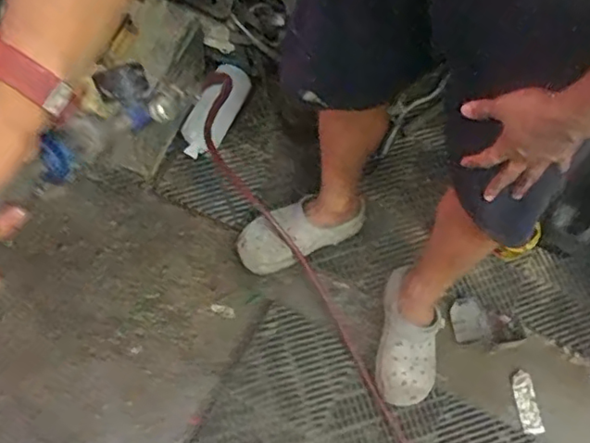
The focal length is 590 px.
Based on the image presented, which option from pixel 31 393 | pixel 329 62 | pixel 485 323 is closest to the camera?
pixel 329 62

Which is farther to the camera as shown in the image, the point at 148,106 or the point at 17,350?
the point at 17,350

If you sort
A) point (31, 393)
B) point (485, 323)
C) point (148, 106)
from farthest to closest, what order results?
point (485, 323) > point (31, 393) > point (148, 106)

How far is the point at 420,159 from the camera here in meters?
1.31

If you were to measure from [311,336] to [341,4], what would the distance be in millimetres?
658

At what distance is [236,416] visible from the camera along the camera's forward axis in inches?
42.53

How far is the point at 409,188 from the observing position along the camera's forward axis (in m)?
1.29

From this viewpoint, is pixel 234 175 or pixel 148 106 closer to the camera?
pixel 148 106

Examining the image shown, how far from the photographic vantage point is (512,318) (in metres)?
1.19

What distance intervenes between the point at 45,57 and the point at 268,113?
948 mm

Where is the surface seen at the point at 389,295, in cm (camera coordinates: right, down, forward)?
(18.3, 14.3, 113.2)

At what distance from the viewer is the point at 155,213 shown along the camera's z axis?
1233 mm

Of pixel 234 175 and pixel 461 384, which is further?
pixel 234 175

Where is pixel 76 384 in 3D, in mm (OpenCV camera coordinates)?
(-396, 296, 1088)

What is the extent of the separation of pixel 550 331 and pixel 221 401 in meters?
0.68

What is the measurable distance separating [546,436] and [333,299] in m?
0.49

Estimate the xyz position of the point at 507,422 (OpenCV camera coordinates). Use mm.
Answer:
(413, 390, 1107)

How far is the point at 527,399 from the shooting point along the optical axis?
112.3 centimetres

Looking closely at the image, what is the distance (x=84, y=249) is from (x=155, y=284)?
0.15 m

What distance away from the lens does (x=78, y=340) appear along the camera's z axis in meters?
1.12

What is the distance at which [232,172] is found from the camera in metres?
1.28

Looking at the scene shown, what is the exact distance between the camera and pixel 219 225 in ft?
4.07

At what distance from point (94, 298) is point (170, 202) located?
0.25 meters
